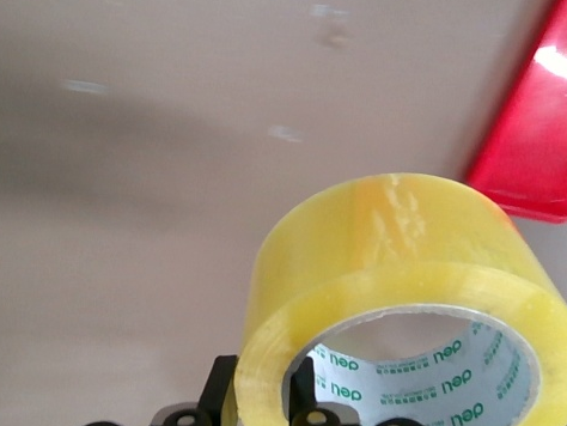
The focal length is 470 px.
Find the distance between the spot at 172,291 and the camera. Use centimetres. 57.0 cm
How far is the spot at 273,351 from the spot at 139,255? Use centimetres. 42.6 cm
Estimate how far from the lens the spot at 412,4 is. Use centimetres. 50.1 cm
